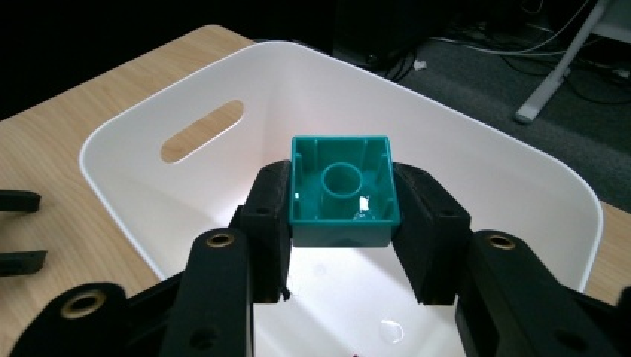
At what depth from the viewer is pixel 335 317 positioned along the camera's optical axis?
0.875 ft

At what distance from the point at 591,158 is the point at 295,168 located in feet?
5.21

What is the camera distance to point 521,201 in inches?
7.82

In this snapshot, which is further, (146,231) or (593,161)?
(593,161)

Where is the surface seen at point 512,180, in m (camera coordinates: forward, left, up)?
(0.198, -0.122, -0.001)

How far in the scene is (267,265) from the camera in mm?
78

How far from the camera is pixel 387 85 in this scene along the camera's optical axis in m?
0.22

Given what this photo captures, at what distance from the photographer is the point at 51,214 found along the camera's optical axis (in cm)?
34.7

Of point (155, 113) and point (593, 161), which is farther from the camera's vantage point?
point (593, 161)

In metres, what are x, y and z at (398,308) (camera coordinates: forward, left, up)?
(0.269, -0.070, -0.109)

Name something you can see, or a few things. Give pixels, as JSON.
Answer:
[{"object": "teal block", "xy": [343, 192]}]

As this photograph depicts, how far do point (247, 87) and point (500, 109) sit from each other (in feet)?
4.91

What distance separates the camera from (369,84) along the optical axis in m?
0.23

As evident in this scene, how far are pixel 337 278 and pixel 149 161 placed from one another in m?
0.18

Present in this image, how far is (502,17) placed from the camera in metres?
1.73

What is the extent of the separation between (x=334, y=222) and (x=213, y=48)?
550 millimetres

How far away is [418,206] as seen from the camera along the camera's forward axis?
8.1cm

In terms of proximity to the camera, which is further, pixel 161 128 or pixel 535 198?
pixel 161 128
